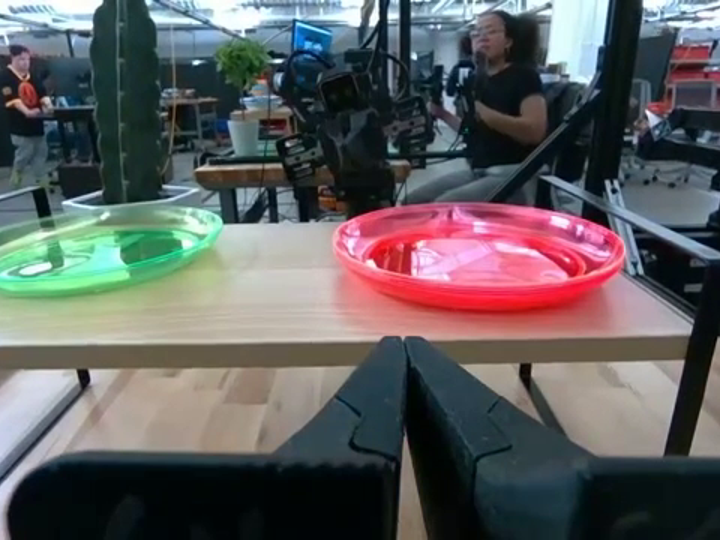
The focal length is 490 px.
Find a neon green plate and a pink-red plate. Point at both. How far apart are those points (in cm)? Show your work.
Neon green plate: at (71, 254), depth: about 33.5 cm
Pink-red plate: at (474, 255), depth: about 29.9 cm
Difference in the image plane: about 27.1 cm
Depth difference = 33.5 - 29.9 = 3.6 cm
Straight-line distance = sqrt(difference in the image plane^2 + depth difference^2) = sqrt(27.1^2 + 3.6^2) = 27.3 cm
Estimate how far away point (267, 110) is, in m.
2.158
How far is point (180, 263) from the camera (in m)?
0.294
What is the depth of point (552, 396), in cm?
40.9
